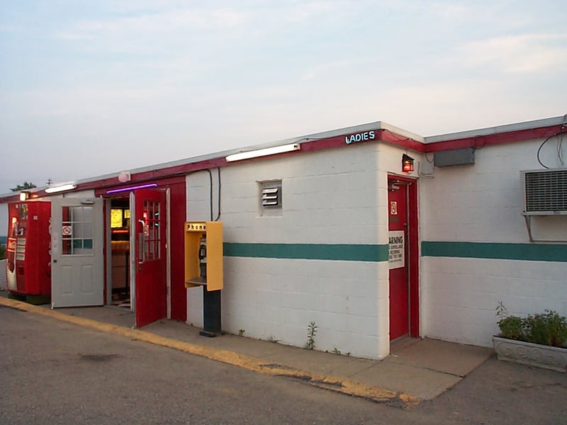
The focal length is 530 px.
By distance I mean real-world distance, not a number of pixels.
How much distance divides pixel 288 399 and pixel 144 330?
4.17 m

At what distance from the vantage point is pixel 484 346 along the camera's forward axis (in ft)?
24.2

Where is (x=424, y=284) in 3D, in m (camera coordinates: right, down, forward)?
(2.11, 1.08, 8.00)

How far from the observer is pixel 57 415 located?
16.6 feet

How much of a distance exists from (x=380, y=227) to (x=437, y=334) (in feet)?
6.85

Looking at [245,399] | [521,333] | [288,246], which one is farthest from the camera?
[288,246]

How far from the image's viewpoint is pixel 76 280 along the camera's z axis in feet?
36.7

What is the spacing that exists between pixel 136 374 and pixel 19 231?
7.31 metres

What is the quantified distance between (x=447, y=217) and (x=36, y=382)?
5817mm

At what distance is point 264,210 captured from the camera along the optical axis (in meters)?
8.41

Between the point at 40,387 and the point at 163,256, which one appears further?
the point at 163,256

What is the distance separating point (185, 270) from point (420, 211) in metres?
3.85

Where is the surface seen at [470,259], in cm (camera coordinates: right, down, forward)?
(265, 67, 756)

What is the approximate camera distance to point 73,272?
11.1m

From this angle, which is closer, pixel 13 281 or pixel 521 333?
pixel 521 333

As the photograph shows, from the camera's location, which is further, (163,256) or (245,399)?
(163,256)

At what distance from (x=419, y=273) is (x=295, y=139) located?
271 cm

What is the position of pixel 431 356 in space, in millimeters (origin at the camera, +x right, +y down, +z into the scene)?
(1959, 1903, 7035)

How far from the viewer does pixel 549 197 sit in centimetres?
661

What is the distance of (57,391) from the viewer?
5801 millimetres

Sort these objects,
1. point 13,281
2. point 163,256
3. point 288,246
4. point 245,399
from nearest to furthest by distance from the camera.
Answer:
point 245,399, point 288,246, point 163,256, point 13,281

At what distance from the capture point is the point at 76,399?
5.54m

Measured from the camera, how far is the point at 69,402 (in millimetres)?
5430
